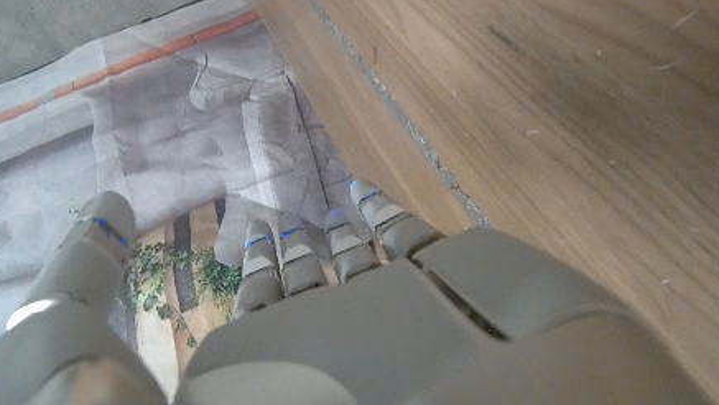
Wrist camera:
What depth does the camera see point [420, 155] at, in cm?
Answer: 38.3 cm
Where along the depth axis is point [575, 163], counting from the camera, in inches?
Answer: 8.4 in
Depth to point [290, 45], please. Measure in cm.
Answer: 67.8 cm
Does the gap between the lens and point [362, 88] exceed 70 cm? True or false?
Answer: False
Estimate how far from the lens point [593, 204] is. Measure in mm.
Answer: 215 mm
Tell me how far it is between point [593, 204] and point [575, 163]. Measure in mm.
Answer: 22 mm
